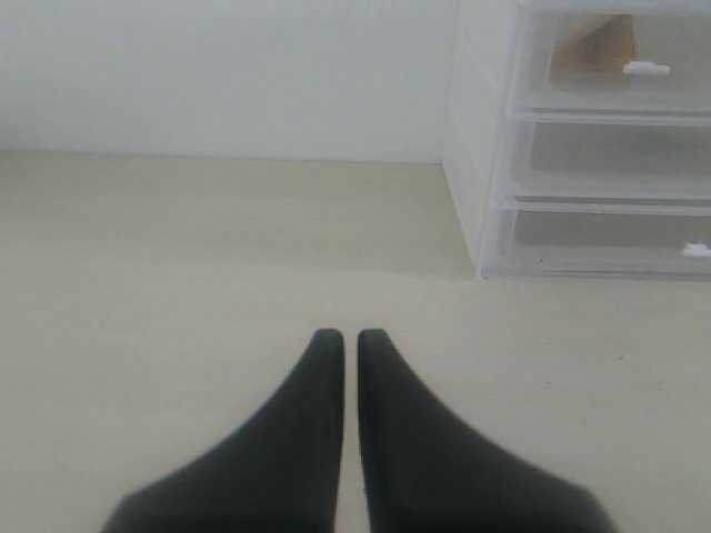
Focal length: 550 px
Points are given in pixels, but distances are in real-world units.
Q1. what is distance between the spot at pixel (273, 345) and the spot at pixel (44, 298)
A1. Roughly 19.8 cm

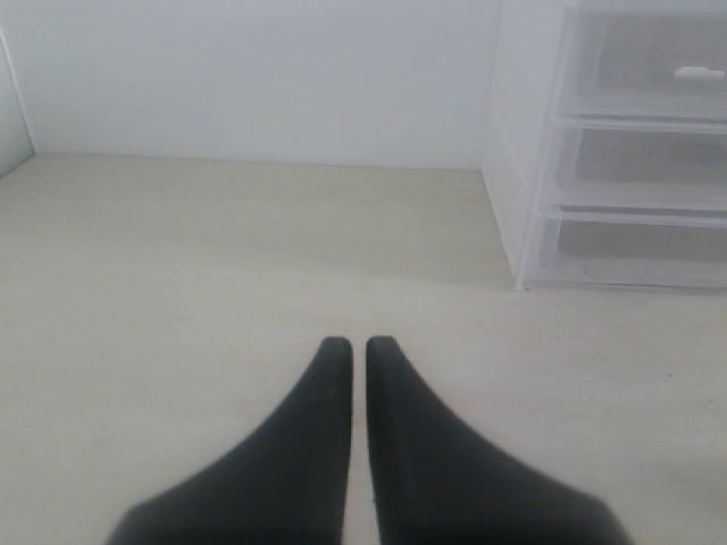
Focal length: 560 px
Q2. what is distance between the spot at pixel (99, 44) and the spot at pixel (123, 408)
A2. Roughly 47.0 cm

